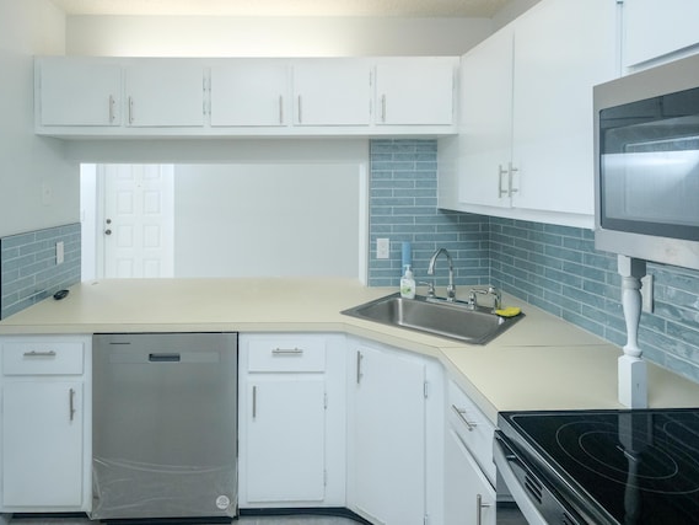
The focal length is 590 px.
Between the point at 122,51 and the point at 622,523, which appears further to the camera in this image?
the point at 122,51

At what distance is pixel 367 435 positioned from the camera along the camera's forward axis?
2353mm

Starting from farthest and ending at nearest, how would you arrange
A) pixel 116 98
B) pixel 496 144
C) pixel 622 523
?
pixel 116 98 → pixel 496 144 → pixel 622 523

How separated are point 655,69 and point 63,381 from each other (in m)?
2.25

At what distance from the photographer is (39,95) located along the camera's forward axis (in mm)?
2595

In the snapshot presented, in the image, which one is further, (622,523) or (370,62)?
(370,62)

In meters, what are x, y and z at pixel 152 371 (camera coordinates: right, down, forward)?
(-0.78, 0.43, 2.34)

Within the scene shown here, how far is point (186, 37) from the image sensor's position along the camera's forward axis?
297cm

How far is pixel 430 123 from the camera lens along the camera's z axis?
2691mm

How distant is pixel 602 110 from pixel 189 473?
202cm

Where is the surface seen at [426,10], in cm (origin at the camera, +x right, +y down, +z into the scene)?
(38, -123, 291)

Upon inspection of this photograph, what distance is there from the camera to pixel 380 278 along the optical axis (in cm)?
305

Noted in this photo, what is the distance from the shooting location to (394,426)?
2.23 meters

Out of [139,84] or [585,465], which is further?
[139,84]

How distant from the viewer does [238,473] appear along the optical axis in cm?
242

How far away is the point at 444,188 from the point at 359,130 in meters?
0.53

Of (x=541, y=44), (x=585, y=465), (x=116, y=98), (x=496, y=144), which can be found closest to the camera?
(x=585, y=465)

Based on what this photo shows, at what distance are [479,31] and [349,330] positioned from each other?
1734 mm

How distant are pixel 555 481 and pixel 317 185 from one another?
376cm

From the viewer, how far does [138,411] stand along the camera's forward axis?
2.35m

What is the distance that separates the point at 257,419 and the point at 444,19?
2152 mm

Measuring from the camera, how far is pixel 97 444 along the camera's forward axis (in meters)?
2.36

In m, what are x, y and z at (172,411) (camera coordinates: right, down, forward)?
(-0.71, 0.59, 2.36)
